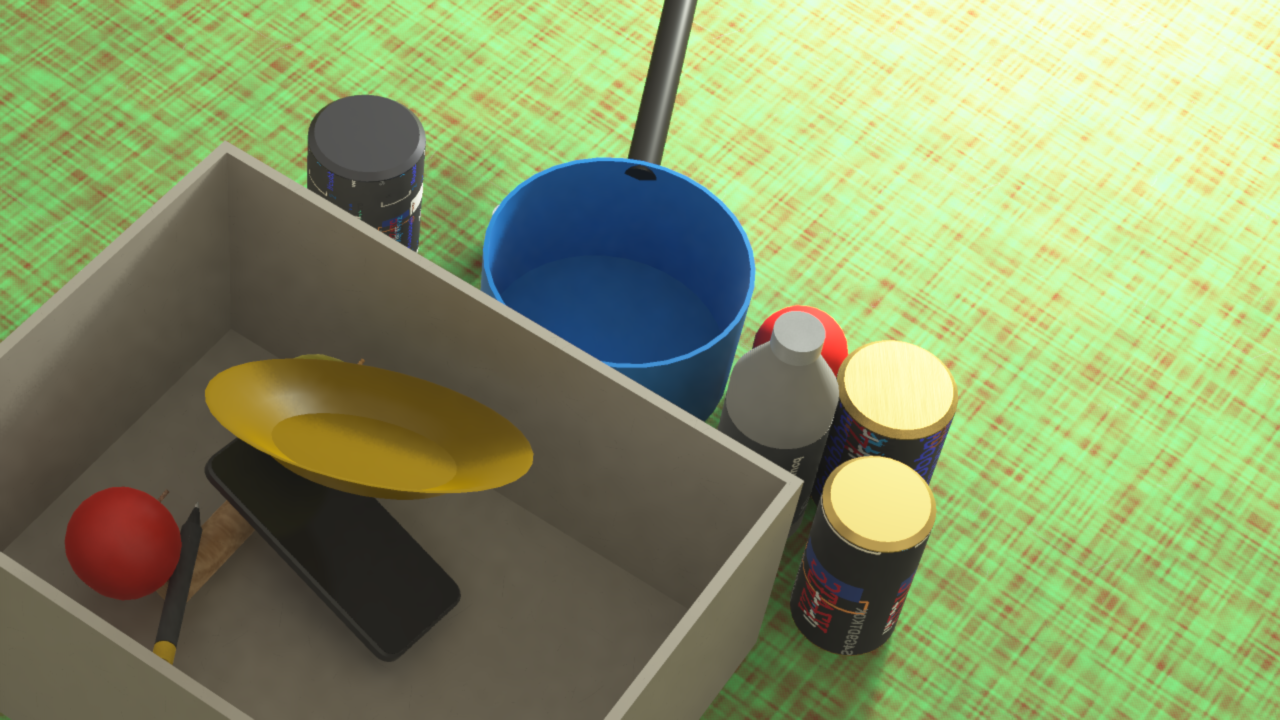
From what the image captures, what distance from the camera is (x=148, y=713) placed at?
1.264 meters

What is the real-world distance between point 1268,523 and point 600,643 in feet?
1.466

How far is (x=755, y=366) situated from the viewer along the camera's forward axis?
4.659ft

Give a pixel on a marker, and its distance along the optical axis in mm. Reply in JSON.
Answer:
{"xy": [178, 589], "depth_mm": 1396}

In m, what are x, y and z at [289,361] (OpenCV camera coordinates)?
(-0.199, 0.001, 1.393)

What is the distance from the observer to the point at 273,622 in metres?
1.439

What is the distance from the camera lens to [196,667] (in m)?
1.415

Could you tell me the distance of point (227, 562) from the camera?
1.460m

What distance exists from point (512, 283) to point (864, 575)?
0.349 metres

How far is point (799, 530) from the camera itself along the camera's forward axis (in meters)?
1.526

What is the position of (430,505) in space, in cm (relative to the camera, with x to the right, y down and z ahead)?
(-12.8, 8.9, 150.2)

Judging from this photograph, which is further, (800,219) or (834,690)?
(800,219)

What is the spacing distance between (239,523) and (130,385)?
11.2 cm

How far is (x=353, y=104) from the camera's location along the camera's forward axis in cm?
155.3

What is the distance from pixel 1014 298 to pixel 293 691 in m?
0.569

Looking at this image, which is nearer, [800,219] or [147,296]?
[147,296]

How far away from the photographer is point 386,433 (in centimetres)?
137.0
